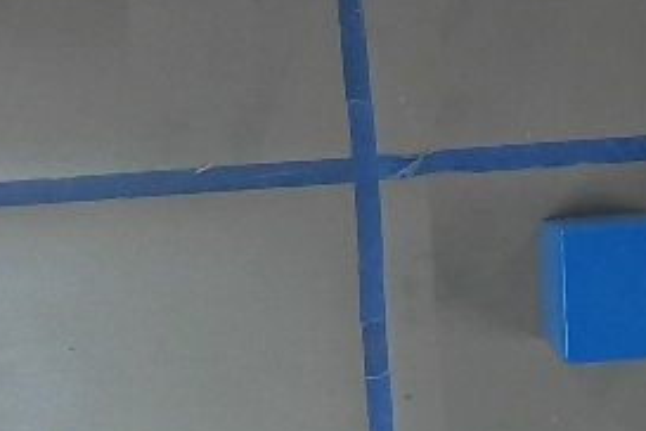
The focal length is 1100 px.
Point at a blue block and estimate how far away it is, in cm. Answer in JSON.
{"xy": [618, 273], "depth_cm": 39.5}
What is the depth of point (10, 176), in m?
0.435
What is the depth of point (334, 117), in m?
0.432
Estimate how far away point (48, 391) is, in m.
0.451
